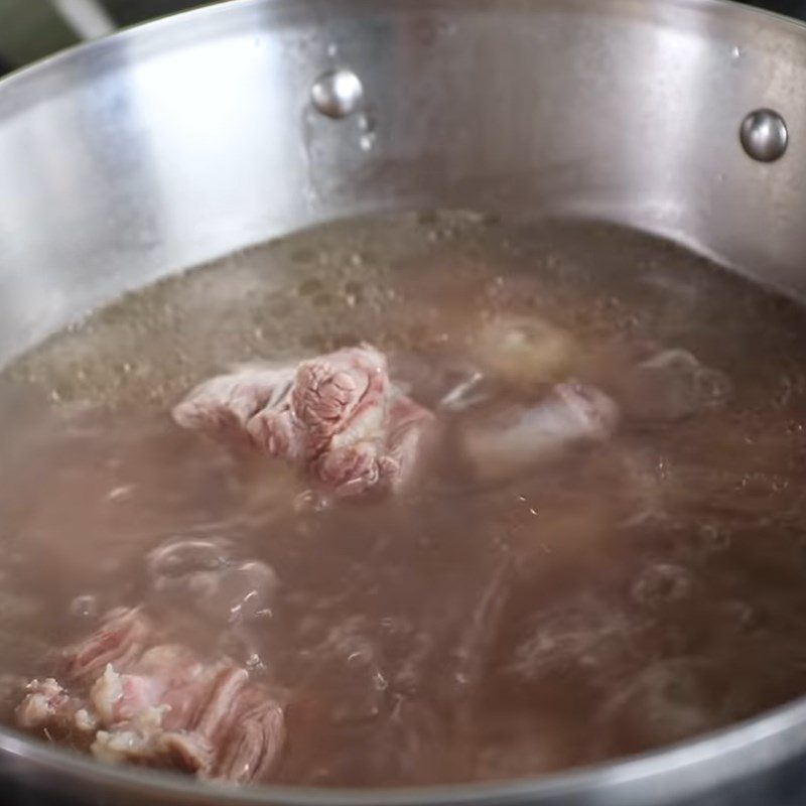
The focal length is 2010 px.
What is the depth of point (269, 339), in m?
0.677
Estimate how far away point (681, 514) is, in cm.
59.5
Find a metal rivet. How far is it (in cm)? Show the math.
Position in the image: (764, 135)
Endpoints: (757, 109), (772, 161)
Size in pixels = sqrt((772 - 757)^2 + (161 - 109)^2) = 54 px
Physical size ≈ 1.8 cm
Depth = focal length * physical size / size in pixels = 2010 * 1.8 / 54 = 67.0 cm
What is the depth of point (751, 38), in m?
0.663
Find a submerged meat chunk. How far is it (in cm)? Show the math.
Position in the image: (157, 704)
Endpoints: (34, 680), (282, 736)
Size in pixels = sqrt((282 - 34)^2 + (736 - 680)^2) = 254 px
Physical size ≈ 6.7 cm
Depth = focal length * physical size / size in pixels = 2010 * 6.7 / 254 = 53.0 cm
